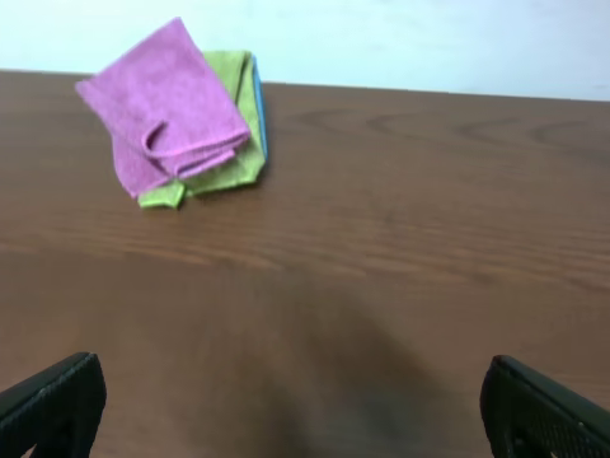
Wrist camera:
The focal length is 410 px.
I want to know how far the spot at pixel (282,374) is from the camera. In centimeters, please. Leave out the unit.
28.4
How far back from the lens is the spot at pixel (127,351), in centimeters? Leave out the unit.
29.1
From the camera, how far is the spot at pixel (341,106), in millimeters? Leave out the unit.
562
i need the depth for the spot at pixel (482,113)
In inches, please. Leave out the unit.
22.0
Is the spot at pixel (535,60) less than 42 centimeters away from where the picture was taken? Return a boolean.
false
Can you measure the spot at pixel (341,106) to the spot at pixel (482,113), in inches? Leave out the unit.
7.4
